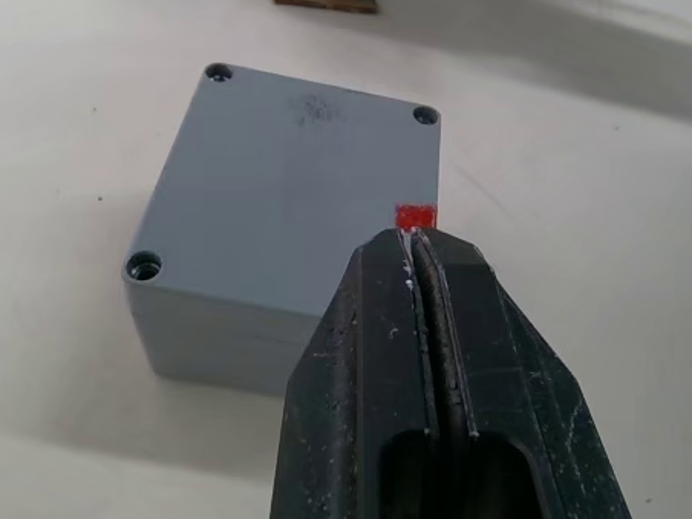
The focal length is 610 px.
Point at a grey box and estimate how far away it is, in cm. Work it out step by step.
Position in the image: (287, 170)
Edges: (218, 383), (339, 88)
Size in the image = √((339 - 218)² + (383 - 88)²) = 319 px
Actual size ≈ 9.0 cm
Distance = focal length × actual size / size in the image = 610 × 9.0 / 319 = 17.2 cm
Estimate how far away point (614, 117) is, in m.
0.278
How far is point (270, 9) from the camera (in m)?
0.281
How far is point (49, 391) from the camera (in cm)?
16.2
